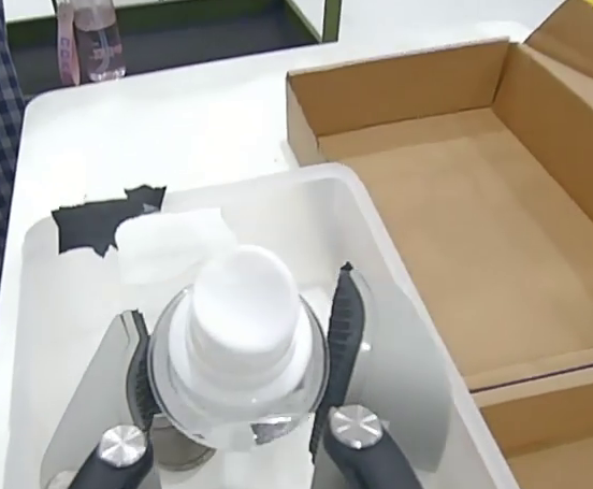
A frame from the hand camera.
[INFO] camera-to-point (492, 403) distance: 239 millimeters
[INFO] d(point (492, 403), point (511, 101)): 353 millimeters
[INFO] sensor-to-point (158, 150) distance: 506 millimeters
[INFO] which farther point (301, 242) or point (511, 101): point (511, 101)
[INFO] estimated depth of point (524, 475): 278 millimeters
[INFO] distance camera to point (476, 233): 412 millimeters
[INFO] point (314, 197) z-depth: 318 millimeters
